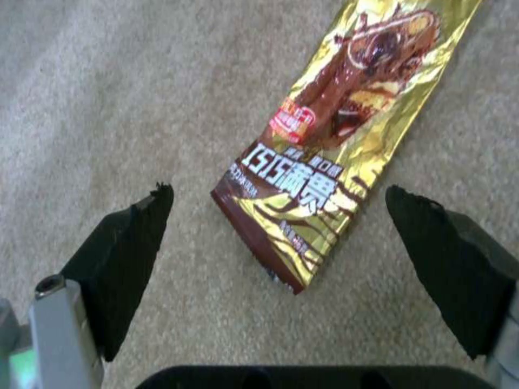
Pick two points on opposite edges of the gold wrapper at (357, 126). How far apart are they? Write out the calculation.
True size ≈ 7.3 cm
Opposite edges: (293, 83), (395, 151)
Apparent size = √((395 - 293)² + (151 - 83)²) = 123 px
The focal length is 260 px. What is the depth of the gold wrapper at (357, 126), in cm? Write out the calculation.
Distance from the camera = focal length × true size / apparent size = 260 × 7.3 / 123 = 15.4 cm
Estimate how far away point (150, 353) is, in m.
0.170
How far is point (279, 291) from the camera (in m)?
0.153
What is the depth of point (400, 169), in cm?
14.7
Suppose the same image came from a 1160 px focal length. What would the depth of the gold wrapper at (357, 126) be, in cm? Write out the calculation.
Distance from the camera = focal length × true size / apparent size = 1160 × 7.3 / 123 = 68.8 cm
